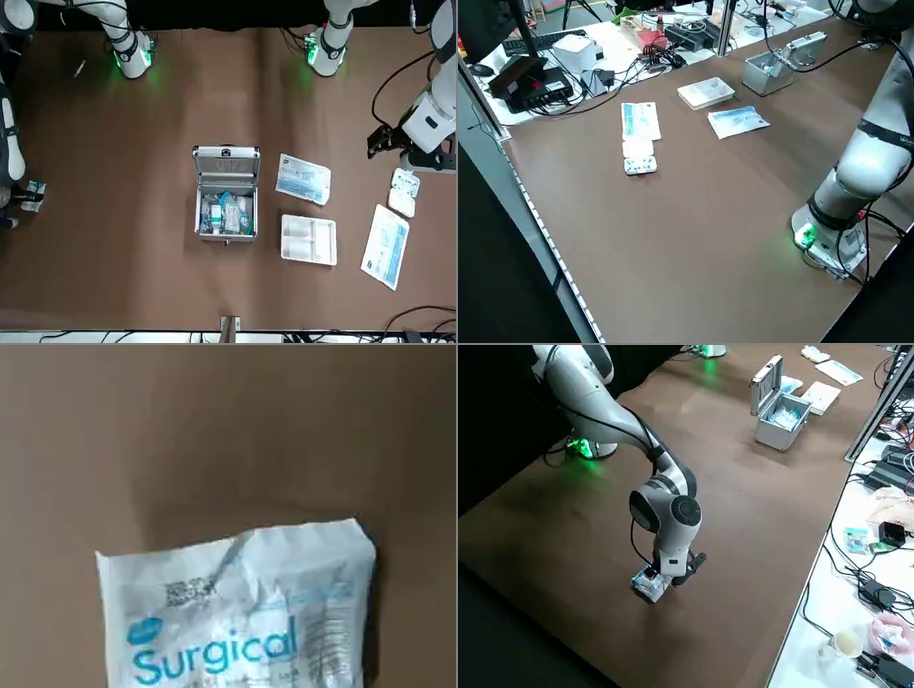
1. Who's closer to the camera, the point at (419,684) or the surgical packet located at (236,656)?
surgical packet located at (236,656)
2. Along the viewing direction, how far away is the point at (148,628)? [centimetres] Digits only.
15.3
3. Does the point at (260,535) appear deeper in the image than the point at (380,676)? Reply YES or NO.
NO
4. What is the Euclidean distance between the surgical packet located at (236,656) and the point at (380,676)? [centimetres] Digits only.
7.8
